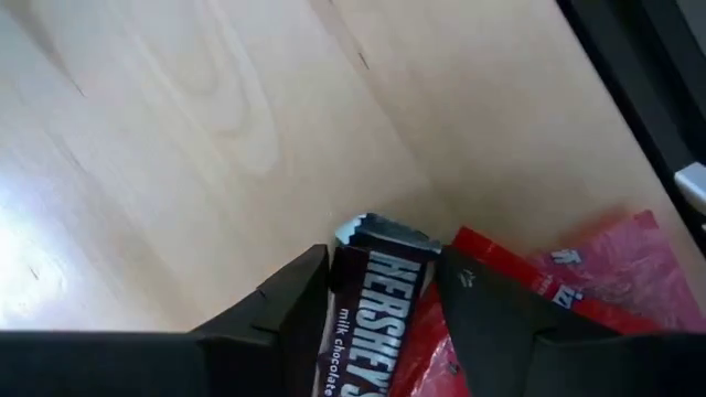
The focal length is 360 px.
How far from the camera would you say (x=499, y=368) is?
7.1 centimetres

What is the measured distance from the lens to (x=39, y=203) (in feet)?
0.383

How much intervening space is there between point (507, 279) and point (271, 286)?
53mm

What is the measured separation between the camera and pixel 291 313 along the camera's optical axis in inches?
2.53

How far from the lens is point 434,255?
91mm

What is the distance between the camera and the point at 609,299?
0.103m

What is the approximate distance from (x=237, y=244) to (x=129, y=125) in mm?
48

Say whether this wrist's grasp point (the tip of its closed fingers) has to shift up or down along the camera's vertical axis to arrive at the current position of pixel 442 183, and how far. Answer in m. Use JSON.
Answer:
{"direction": "up", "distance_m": 0.024}

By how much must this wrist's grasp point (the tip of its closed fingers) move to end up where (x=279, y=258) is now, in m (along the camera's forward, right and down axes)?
(0.003, -0.034, -0.001)

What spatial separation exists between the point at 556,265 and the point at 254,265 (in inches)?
3.60

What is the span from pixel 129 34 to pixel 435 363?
13.0cm

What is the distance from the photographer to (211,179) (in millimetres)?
109

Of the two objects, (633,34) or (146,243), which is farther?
(146,243)

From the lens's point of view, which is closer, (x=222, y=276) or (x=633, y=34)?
(x=633, y=34)

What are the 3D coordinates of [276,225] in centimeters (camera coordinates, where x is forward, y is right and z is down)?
(11.1, -2.4, 0.7)

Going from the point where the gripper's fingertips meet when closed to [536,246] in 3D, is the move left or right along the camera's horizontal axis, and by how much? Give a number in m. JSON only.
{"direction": "right", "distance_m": 0.043}

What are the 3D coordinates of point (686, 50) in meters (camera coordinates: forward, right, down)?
(0.088, 0.083, -0.038)

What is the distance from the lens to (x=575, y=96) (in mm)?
94

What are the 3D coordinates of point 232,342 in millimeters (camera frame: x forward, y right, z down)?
(37, -13, 15)

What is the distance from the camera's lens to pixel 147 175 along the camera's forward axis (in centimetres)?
11.1

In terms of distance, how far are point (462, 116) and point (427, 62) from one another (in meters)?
0.017

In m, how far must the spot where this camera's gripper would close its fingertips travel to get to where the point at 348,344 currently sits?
0.027

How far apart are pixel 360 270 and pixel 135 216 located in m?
0.077

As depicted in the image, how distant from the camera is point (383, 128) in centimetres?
10.1
